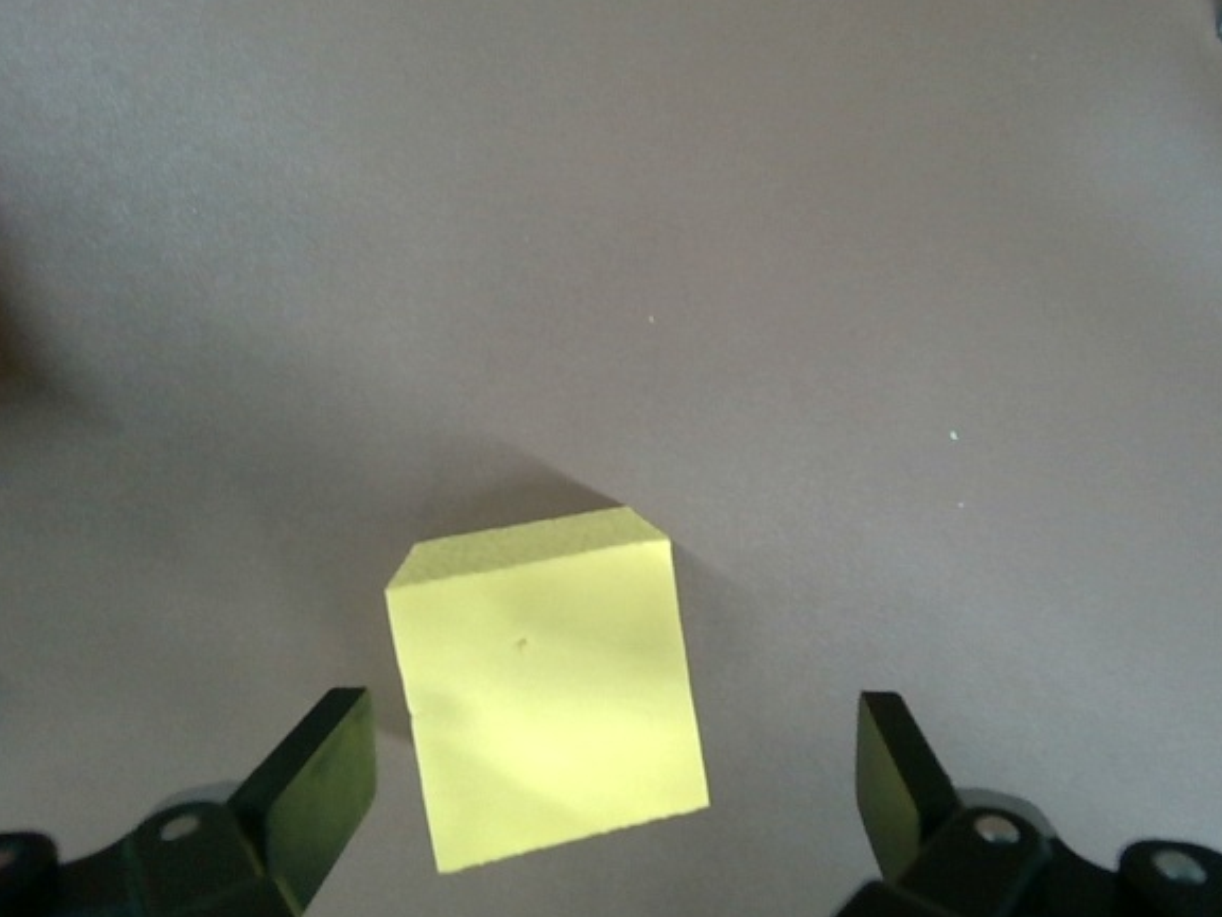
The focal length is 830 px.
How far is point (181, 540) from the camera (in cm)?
21.5
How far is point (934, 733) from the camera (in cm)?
25.7
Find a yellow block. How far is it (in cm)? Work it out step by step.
Location: (539, 635)
Opposite edges: (410, 712), (685, 659)
Size in the image = sqrt((685 - 410)^2 + (712 - 659)^2) = 280 px
True size: about 5.8 cm
Distance from the camera = focal length * true size / size in the image = 830 * 5.8 / 280 = 17.2 cm
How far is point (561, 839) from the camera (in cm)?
17.5
